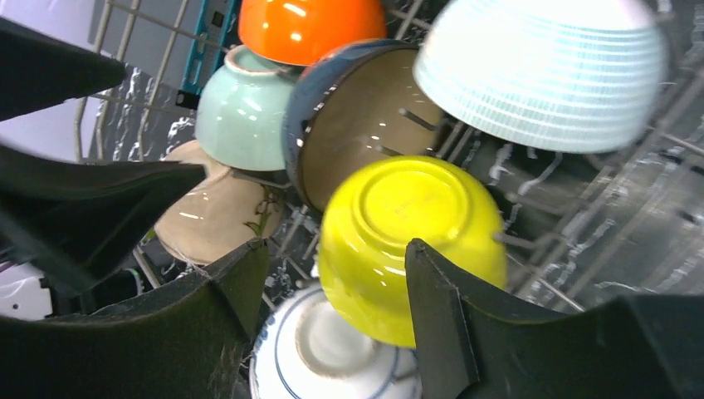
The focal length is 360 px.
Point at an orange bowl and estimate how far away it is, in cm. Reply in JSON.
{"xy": [291, 29], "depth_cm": 24.3}
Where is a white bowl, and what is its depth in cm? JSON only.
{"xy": [316, 361], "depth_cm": 20.3}
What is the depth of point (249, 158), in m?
0.27
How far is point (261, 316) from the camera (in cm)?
43.1
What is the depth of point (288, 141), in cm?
20.4
